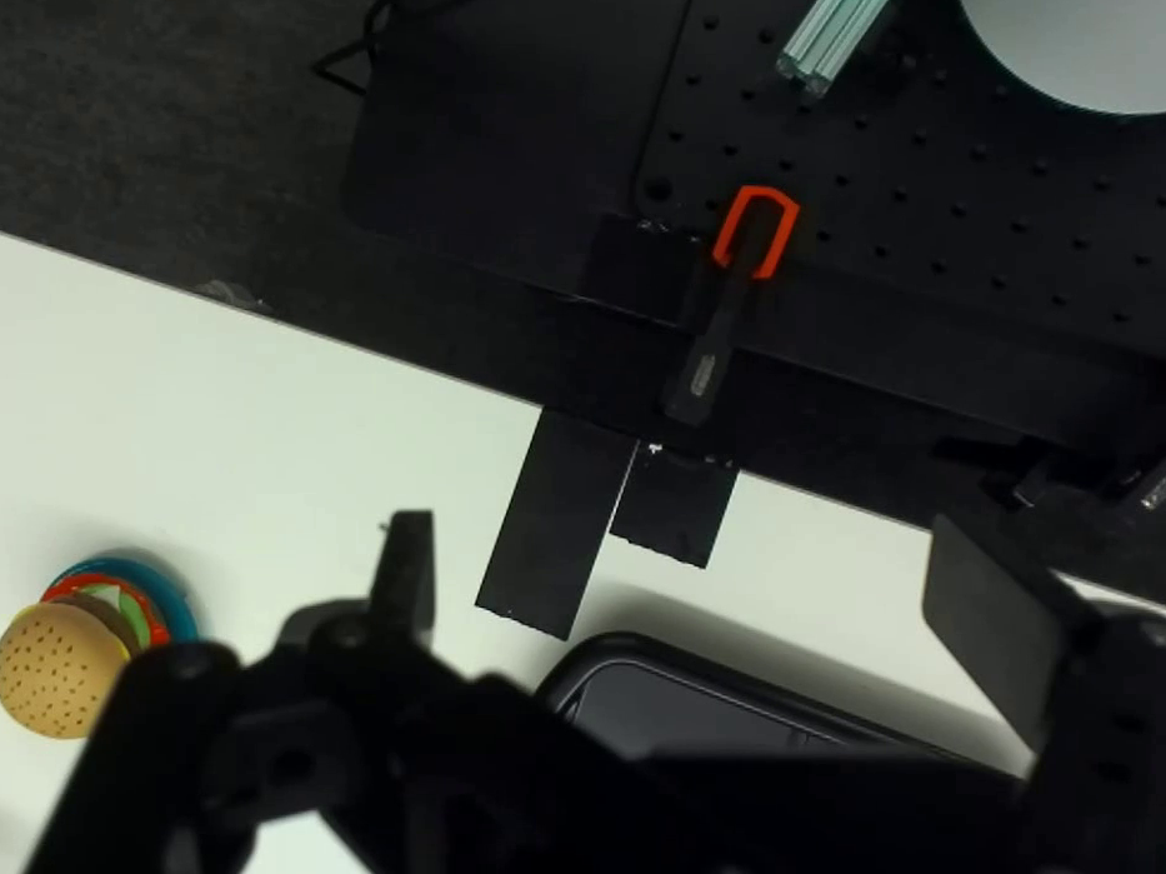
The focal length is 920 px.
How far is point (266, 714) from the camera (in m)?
0.11
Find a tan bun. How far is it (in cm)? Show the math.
Position in the image: (60, 650)
Endpoints: (23, 724), (84, 610)
Apparent size = √((84 - 23)² + (724 - 610)²) = 129 px
True size ≈ 6.4 cm
Distance = focal length · true size / apparent size = 920 · 6.4 / 129 = 45.6 cm
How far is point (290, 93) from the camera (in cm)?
142.1
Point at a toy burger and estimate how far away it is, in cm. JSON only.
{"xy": [110, 613], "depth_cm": 46.5}
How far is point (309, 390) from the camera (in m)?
0.49
